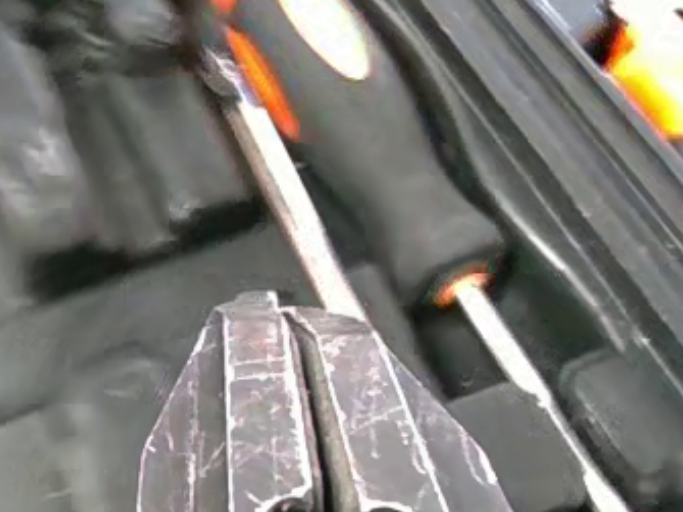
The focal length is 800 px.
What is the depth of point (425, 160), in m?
0.129
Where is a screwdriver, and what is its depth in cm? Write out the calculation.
Location: (327, 82)
Endpoints: (390, 275), (477, 211)
Size in the image = √((477 − 390)² + (275 − 211)²) = 108 px
Physical size ≈ 1.7 cm
Distance from the camera = focal length × physical size ÷ size in the image = 800 × 1.7 ÷ 108 = 12.6 cm
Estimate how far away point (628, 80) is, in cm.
13.8
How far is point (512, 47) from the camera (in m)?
0.137
